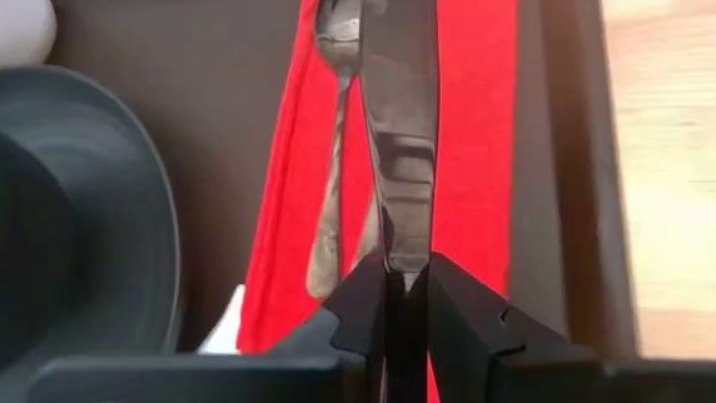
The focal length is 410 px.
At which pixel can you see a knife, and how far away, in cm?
(398,122), 9.1 cm

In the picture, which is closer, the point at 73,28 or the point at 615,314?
the point at 615,314

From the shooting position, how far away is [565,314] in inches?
6.88

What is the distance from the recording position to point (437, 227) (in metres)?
0.19

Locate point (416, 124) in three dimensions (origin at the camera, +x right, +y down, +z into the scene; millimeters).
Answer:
(13, -17, 91)

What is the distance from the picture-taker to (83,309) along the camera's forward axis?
0.23 meters

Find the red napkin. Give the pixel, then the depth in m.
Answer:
(481, 133), 0.202 m

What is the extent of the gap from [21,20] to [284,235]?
216 mm

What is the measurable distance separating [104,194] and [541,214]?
23.9cm

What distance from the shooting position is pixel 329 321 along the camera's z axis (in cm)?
6.8

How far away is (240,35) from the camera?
0.834 ft

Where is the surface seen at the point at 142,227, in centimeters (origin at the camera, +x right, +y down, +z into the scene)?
(-12.3, 1.5, 23.5)

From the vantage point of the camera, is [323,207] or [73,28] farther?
[73,28]

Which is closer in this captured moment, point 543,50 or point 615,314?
point 615,314

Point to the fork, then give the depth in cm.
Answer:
(327, 239), 20.4 cm

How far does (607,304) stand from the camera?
16.5 cm

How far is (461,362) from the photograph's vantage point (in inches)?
2.84

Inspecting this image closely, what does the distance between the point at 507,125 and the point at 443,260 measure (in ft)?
0.41

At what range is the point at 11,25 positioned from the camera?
0.821 ft

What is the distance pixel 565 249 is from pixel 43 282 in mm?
232
